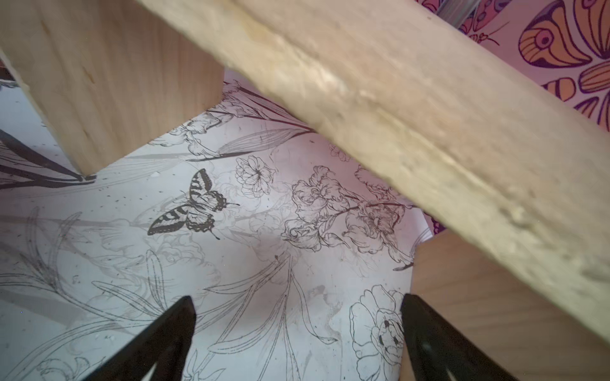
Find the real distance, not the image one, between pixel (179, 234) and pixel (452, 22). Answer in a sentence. A straight line from pixel (179, 234) to pixel (452, 22) would be 57.1 centimeters long.
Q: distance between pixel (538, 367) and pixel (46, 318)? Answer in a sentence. A straight line from pixel (538, 367) to pixel (46, 318) would be 34.3 centimeters long.
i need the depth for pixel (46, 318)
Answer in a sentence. Looking through the camera, pixel (46, 318) is about 15.8 centimeters away.
